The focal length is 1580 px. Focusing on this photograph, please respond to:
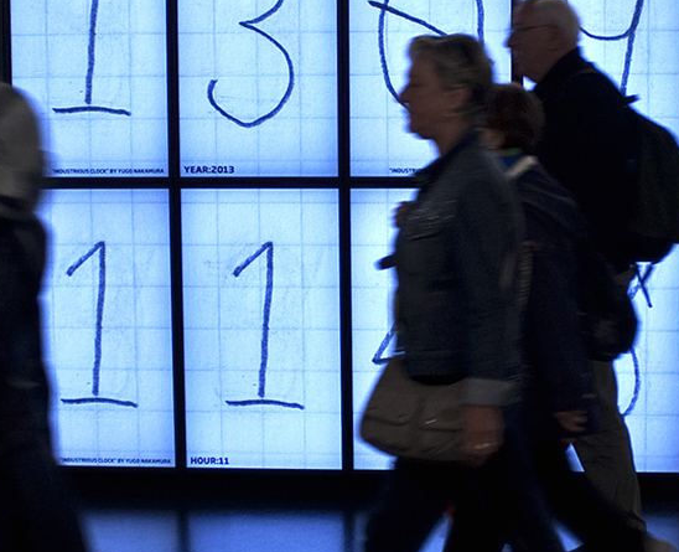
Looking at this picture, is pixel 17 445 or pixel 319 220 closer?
pixel 17 445

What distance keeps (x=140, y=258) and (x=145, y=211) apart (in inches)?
7.4

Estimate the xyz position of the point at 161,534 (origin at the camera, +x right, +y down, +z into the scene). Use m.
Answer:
(-0.65, 0.93, 5.67)

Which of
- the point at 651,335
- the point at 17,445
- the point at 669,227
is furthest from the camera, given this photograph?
the point at 651,335

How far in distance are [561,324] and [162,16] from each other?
292 centimetres

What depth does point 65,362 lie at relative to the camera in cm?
634

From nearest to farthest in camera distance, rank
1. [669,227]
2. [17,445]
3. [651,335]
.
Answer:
[17,445] < [669,227] < [651,335]

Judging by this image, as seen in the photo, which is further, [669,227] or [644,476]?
[644,476]

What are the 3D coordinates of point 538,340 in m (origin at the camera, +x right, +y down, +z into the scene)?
(0.48, 0.16, 3.85)

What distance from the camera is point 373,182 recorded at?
6.24 metres

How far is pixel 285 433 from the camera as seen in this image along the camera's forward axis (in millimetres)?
6286

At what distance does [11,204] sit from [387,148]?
13.8 feet

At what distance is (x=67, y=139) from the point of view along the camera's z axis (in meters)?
6.32

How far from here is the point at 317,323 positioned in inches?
246

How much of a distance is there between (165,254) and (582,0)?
191cm

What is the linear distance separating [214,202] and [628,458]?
6.86ft

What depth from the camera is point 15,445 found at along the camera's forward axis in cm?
250

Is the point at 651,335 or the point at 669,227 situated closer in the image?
the point at 669,227

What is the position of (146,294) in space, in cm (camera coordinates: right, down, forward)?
(-77, 7, 631)

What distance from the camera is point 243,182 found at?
20.6 ft

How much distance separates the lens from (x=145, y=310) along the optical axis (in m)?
6.31

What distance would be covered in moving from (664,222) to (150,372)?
2352 millimetres

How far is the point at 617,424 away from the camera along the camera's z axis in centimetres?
503
